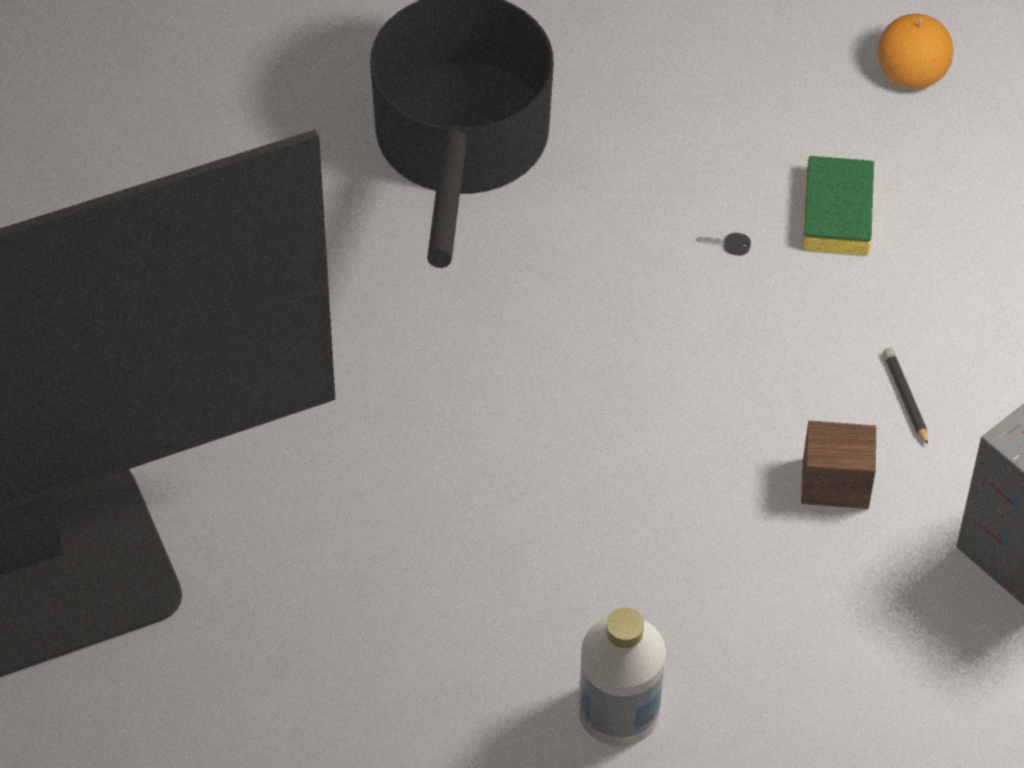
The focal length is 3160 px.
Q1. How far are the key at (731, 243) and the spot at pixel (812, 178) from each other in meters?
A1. Roughly 0.1 meters.

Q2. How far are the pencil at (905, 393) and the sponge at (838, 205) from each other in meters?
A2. Roughly 0.2 meters.

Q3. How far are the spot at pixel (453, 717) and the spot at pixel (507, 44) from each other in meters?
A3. Roughly 0.7 meters.

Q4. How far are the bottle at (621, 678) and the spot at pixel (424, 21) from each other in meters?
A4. Roughly 0.8 meters.

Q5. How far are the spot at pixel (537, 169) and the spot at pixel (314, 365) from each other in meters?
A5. Roughly 0.4 meters.

